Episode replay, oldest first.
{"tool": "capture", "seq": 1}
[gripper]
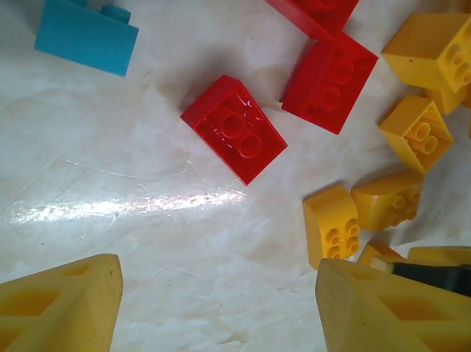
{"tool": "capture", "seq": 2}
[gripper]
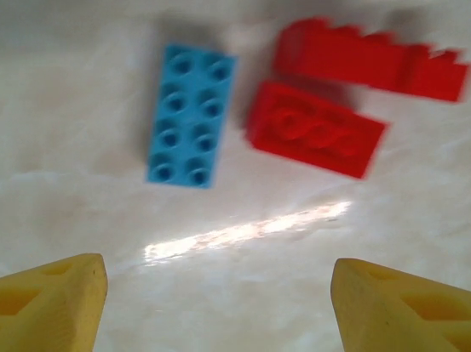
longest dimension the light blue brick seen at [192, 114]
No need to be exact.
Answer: 6 cm
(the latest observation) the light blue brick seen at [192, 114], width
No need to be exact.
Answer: 3 cm
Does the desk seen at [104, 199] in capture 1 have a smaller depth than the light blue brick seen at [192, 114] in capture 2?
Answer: no
